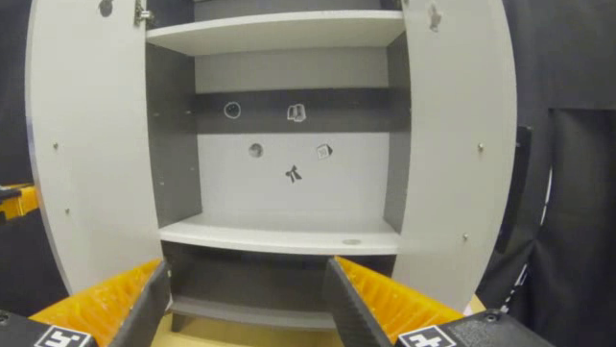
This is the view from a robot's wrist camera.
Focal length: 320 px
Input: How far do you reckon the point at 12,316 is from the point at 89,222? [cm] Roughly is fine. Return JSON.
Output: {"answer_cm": 40}
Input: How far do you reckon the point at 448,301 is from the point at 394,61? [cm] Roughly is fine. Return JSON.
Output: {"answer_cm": 57}
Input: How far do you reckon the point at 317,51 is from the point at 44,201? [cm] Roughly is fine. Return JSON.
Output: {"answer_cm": 74}
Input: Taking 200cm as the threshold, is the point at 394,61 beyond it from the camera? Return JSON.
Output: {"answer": false}
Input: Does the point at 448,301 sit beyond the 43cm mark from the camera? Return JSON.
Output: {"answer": false}
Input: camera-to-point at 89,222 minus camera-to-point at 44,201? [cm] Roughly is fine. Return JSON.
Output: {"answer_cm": 10}
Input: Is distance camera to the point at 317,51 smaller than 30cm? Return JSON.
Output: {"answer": false}
